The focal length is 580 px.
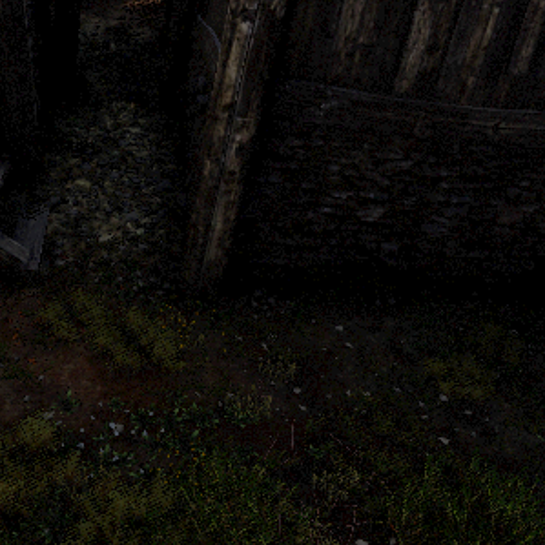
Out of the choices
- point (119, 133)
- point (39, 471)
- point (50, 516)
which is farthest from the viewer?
point (119, 133)

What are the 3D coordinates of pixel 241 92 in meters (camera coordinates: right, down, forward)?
(-0.35, -1.80, 6.04)

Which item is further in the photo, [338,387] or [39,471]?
[338,387]

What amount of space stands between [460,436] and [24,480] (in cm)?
419

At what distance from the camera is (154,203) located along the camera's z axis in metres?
8.52

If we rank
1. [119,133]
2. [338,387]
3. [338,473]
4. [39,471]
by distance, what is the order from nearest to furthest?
1. [39,471]
2. [338,473]
3. [338,387]
4. [119,133]

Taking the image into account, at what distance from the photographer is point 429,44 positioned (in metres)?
6.50

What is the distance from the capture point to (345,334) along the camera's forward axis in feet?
23.2

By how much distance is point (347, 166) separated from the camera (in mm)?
6990

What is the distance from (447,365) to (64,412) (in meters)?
4.20

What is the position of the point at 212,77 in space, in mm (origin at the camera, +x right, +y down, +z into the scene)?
(-750, -2270, 7000)

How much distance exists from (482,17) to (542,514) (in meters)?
4.96

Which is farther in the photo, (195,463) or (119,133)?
(119,133)

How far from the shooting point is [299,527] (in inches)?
183

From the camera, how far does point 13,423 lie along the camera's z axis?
4821mm

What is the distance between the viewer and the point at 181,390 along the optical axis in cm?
586

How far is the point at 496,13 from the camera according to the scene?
6.50 meters

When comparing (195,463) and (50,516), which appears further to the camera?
(195,463)

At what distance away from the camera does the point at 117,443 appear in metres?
5.15

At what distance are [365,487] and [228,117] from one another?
388cm

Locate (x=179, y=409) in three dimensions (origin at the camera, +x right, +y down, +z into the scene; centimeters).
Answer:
(-92, 134, 550)

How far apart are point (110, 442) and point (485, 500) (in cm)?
334

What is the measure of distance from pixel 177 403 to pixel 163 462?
0.76m
